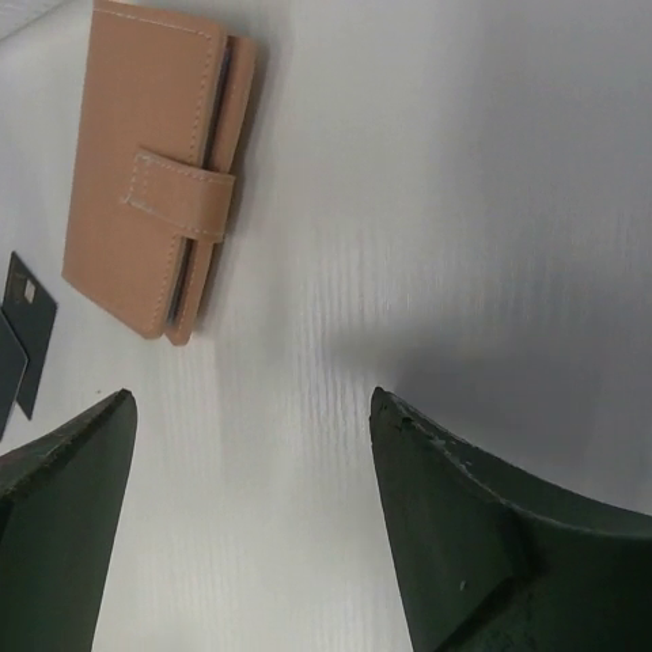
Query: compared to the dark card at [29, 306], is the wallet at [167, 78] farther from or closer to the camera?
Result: closer
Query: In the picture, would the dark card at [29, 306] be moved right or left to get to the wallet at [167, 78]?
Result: right
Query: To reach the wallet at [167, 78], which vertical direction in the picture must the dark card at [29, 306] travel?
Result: up
